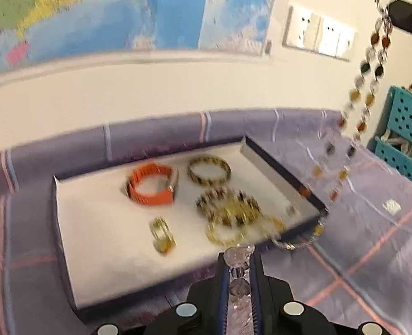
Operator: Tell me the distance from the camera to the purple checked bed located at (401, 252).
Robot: about 259 millimeters
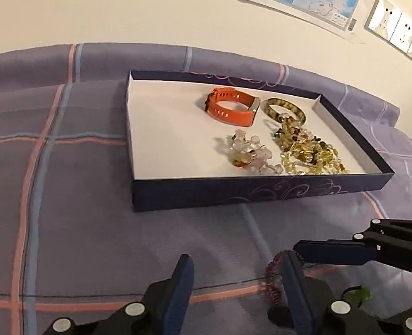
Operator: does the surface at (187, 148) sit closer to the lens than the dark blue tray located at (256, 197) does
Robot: no
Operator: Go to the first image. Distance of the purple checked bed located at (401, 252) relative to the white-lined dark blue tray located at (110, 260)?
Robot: about 363 millimeters
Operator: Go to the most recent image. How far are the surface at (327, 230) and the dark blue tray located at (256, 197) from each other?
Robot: about 72 millimeters
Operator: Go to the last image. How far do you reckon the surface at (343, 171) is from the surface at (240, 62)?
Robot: about 231 millimeters
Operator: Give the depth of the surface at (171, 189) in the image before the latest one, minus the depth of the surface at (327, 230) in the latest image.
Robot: 90 millimeters
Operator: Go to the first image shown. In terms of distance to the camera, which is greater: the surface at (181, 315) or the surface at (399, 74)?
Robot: the surface at (399, 74)
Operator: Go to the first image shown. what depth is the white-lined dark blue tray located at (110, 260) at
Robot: about 228 millimeters
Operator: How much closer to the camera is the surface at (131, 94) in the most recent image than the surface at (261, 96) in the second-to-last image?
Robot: 204 millimeters
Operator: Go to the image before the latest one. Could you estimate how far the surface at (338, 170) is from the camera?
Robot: about 415 millimeters
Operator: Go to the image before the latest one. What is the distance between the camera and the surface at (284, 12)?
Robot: about 405 millimeters
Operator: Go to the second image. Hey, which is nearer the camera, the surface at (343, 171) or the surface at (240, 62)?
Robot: the surface at (343, 171)
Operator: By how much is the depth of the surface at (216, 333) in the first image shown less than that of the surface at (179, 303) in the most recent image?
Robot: 24 millimeters
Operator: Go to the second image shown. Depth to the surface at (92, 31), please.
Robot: about 306 millimeters
